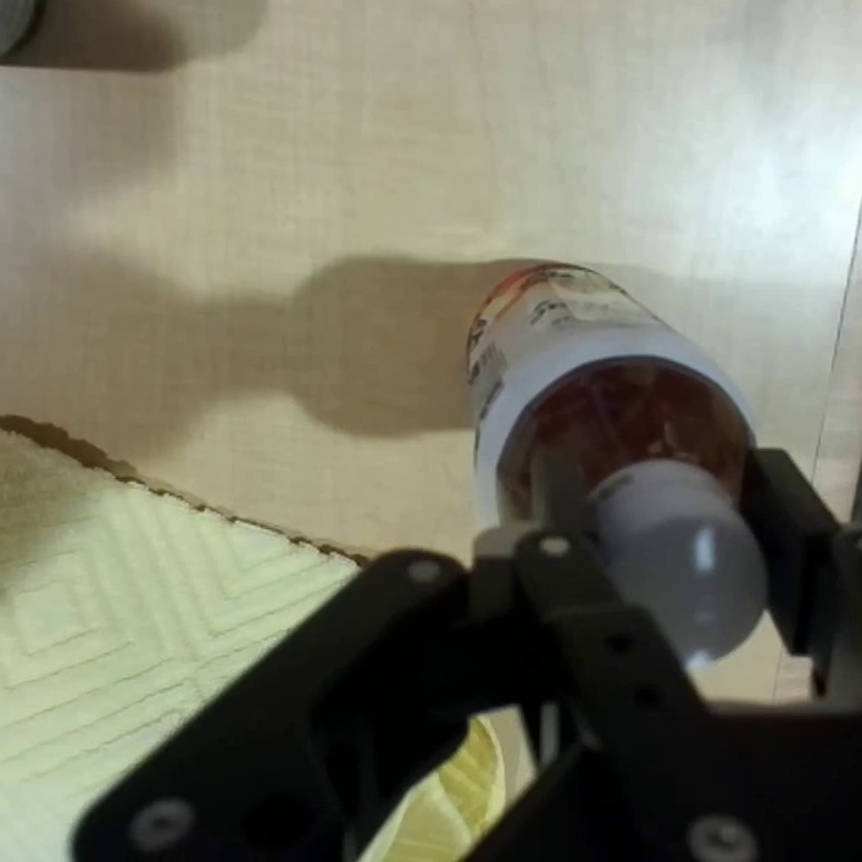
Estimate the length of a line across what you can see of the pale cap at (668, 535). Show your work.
True size ≈ 3.7 cm
Edge pixels: (623, 468), (740, 644)
Apparent size = sqrt((740 - 623)^2 + (644 - 468)^2) = 211 px
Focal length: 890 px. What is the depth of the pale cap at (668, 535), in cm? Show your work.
Distance from the camera = focal length * true size / apparent size = 890 * 3.7 / 211 = 15.6 cm
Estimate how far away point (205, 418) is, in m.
0.350
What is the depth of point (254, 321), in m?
0.340
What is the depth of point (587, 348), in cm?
20.0
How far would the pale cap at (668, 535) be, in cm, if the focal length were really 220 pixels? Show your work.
Distance from the camera = focal length * true size / apparent size = 220 * 3.7 / 211 = 3.9 cm
